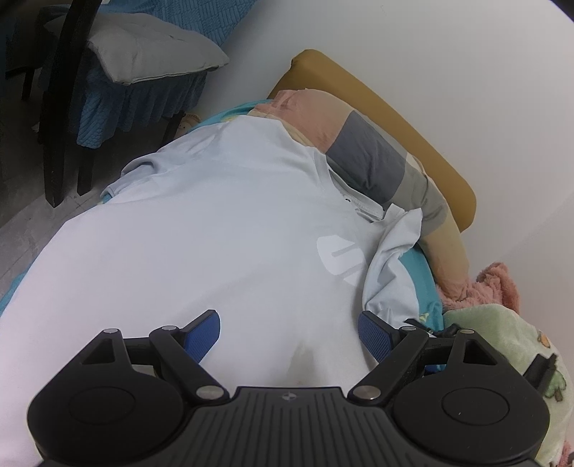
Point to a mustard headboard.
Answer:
(397, 128)

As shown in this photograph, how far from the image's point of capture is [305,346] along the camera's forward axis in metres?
0.227

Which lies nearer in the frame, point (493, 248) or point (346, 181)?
point (346, 181)

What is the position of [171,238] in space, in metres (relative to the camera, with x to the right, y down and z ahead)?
(-0.099, -0.010, 0.209)

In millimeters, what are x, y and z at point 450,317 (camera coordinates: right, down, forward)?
(286, 121, 410)

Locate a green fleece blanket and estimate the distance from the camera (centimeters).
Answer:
(502, 345), 31.8 centimeters

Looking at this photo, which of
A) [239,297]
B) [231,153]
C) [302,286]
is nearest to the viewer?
[239,297]

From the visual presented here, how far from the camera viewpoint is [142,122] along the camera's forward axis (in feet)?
1.935

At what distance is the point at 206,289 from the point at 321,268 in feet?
0.467

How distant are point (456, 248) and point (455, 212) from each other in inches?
13.90

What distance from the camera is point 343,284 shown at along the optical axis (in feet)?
1.010

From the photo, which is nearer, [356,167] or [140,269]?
[140,269]

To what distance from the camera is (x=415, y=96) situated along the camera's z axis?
29.11 inches

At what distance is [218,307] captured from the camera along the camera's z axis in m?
0.201

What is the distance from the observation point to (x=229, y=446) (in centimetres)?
4.2

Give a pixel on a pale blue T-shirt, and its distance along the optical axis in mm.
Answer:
[215,234], 241 mm

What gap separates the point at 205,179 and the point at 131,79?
33.4cm

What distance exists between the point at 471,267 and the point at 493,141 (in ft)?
1.985

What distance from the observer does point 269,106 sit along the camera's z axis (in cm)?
46.4

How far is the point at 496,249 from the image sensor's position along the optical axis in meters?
0.982
